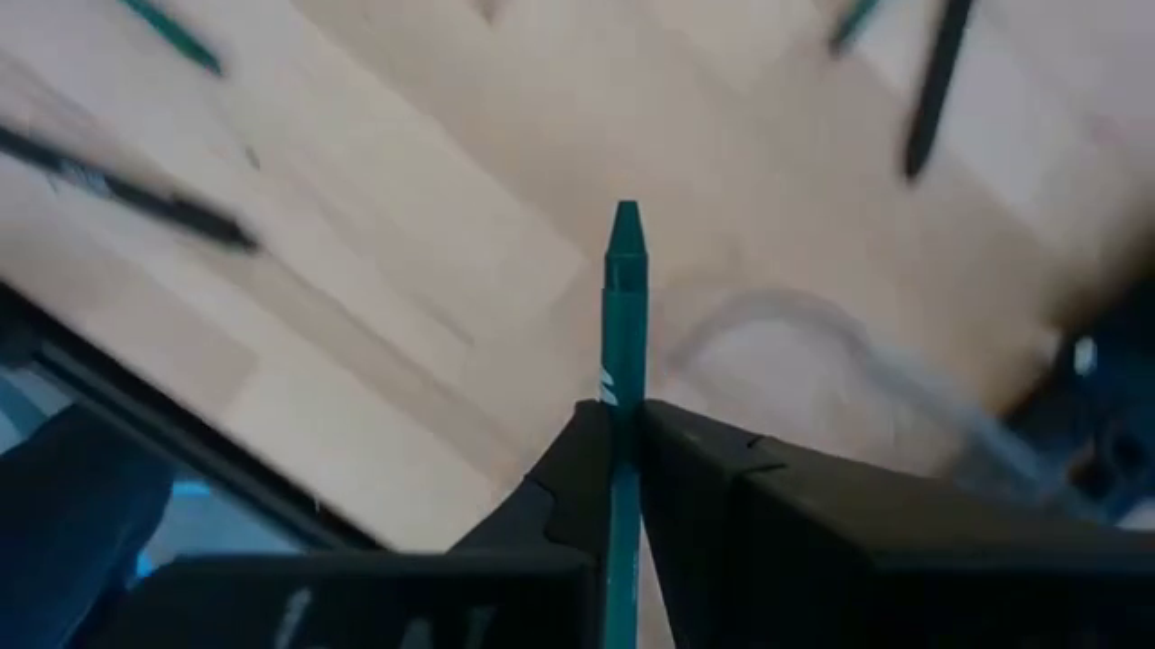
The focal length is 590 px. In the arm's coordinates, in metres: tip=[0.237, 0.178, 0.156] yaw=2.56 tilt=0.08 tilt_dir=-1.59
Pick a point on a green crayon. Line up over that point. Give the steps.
Green crayon: at (623, 343)
Going straight down, the gripper lands at: (614, 259)
Error right in the image ≈ -0.002 m
Error up in the image ≈ 0.016 m (measured parallel to the ground, though from here the point appears below the landing spot)
Image right, in the arm's axes = (cos(yaw), sin(yaw)) = (cos(2.56), sin(2.56)) = (-0.836, 0.549)
Image up, in the arm's axes = (-sin(yaw), cos(yaw)) = (-0.549, -0.836)
Move = error right × image right + error up × image up = -0.002 × (-0.836, 0.549) + 0.016 × (-0.549, -0.836) = (-0.007, -0.014) m
New position = tip + move = (0.237, 0.178) + (-0.007, -0.014) = (0.230, 0.164) m
Distance to move = √((-0.007)² + (-0.014)²) = 0.016 m
Lined up before the move (within 0.02 m)? 0.016 < 0.02, so yes
